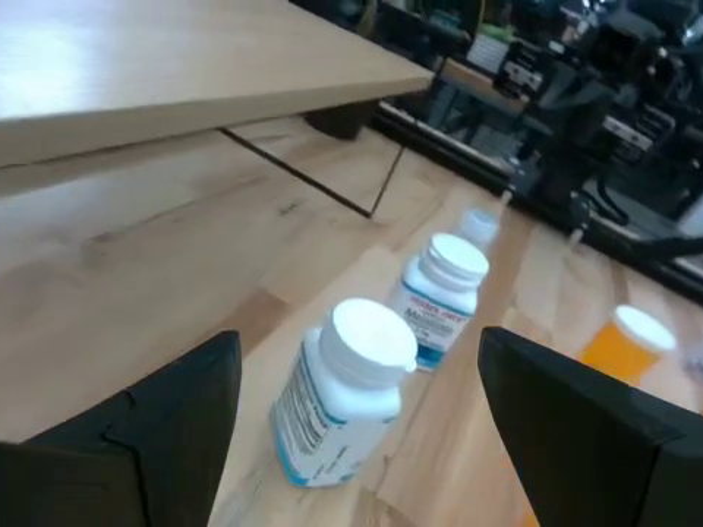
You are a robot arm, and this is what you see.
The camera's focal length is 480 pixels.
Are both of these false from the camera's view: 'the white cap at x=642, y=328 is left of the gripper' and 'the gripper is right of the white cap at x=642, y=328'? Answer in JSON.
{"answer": "yes"}
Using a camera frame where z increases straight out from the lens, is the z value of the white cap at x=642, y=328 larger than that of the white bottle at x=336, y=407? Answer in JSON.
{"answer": "yes"}
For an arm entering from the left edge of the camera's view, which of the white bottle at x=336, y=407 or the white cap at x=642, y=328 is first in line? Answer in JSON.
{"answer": "the white bottle"}
